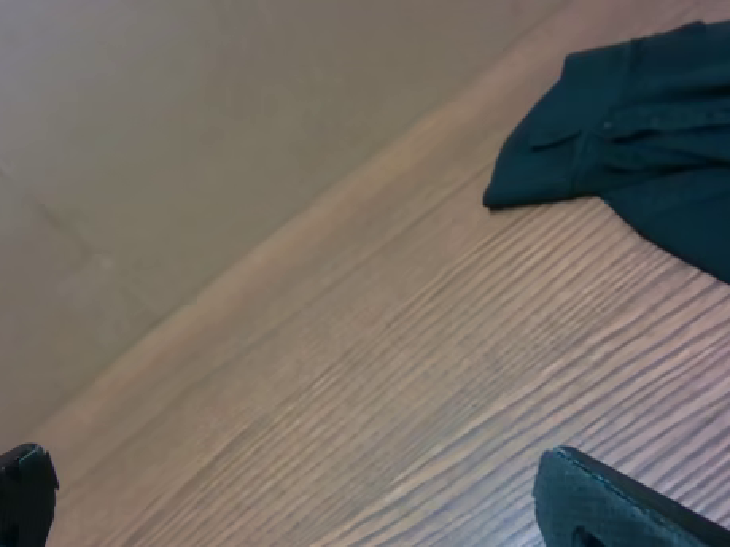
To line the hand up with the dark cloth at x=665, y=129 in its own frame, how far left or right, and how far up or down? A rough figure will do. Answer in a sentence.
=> The gripper should go 241 millimeters right and 24 millimeters up.
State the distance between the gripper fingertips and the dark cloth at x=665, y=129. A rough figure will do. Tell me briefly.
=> My estimate: 368 millimeters.
